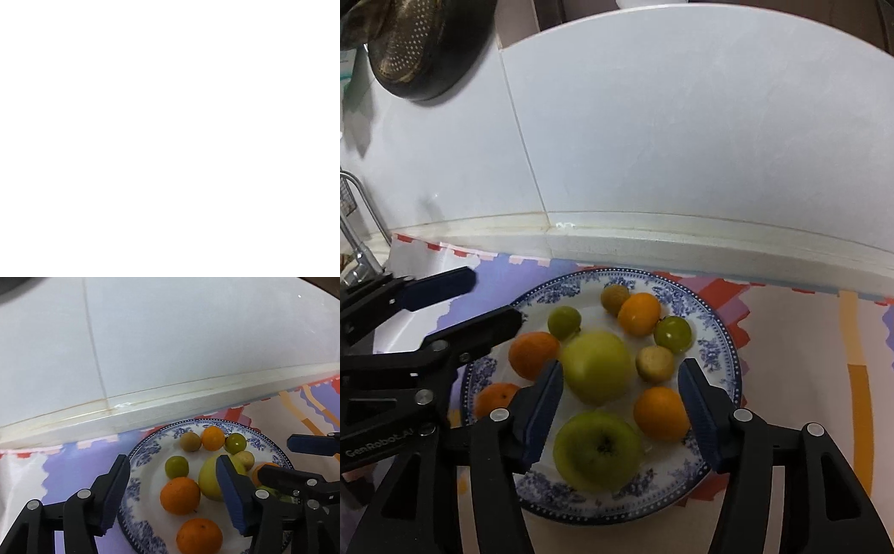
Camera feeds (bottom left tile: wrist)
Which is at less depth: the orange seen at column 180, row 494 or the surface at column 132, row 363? The orange seen at column 180, row 494, by the look of it.
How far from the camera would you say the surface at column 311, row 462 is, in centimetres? That's 20.7 cm.
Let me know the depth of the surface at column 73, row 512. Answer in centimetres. It's about 6.3 cm away.
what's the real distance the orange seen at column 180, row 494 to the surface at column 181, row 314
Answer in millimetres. Best guess: 198 mm.
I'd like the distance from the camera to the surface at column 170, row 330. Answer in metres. I'd estimate 0.207 m.
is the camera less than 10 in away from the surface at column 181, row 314 Yes.
